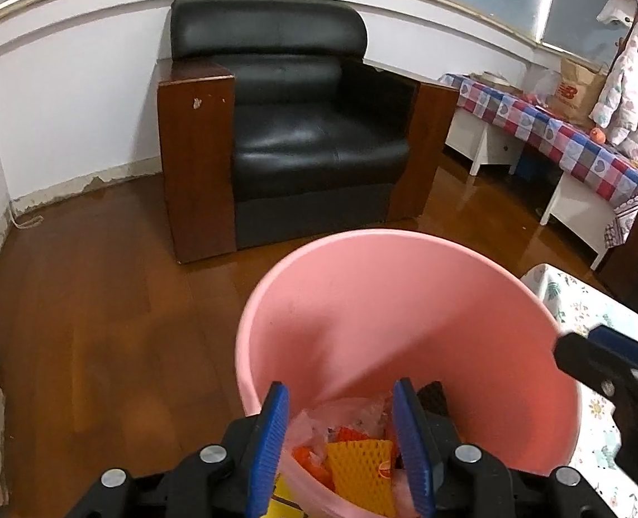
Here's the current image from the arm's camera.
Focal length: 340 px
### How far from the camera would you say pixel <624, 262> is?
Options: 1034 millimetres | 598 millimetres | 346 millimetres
1034 millimetres

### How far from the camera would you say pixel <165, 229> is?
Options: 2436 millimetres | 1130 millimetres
1130 millimetres

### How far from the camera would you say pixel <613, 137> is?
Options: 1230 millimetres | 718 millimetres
1230 millimetres

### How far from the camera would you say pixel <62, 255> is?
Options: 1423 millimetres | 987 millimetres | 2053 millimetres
987 millimetres

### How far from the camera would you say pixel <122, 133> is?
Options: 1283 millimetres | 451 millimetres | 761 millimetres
1283 millimetres

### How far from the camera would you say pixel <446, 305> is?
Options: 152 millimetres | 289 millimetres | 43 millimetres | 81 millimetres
289 millimetres

